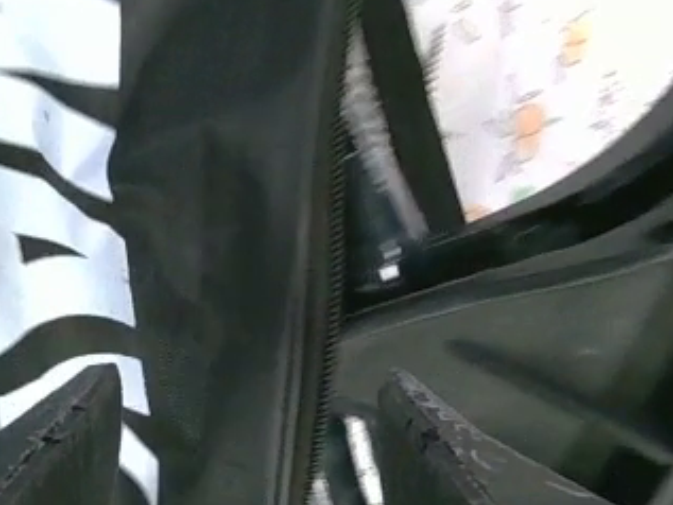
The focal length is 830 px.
1. How much farther into the scene does pixel x=627, y=28 lie than pixel x=175, y=35?
(A) 85mm
(B) 55mm
(A) 85mm
2. How much farther into the scene does pixel x=502, y=100 lie than pixel x=514, y=486?
(A) 199mm
(B) 552mm
(C) 331mm
(A) 199mm
3. How much farther into the scene does pixel x=7, y=138 lie than pixel x=612, y=240?
(A) 4mm
(B) 46mm
(C) 10mm
(D) 21mm
(B) 46mm
4. Pixel x=105, y=436 is less than 300mm from camera, true?
(A) Yes
(B) No
(A) Yes
5. Give the 3D distance separating pixel x=514, y=486 and pixel x=7, y=138.
(A) 274mm
(B) 106mm
(C) 171mm
(D) 66mm
(C) 171mm
